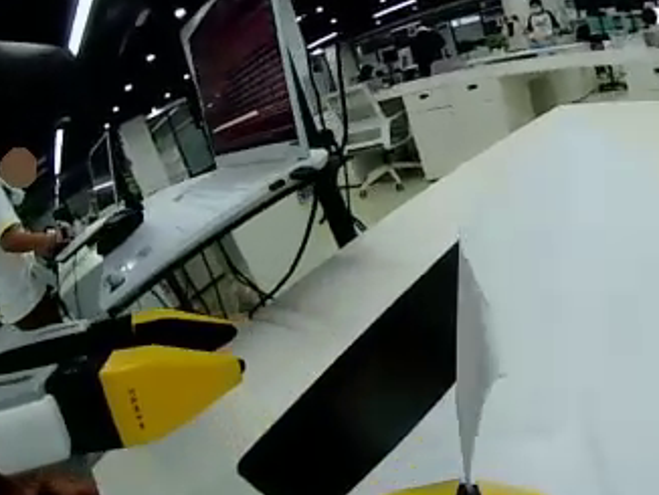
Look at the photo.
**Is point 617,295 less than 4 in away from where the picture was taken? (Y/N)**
N

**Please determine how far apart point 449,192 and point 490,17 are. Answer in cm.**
roughly 581.0 cm

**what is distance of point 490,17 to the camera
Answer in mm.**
roughly 5069 mm

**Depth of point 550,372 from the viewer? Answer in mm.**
roughly 216 mm

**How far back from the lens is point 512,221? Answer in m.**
roughly 0.426 m

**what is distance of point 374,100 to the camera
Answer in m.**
roughly 3.102 m

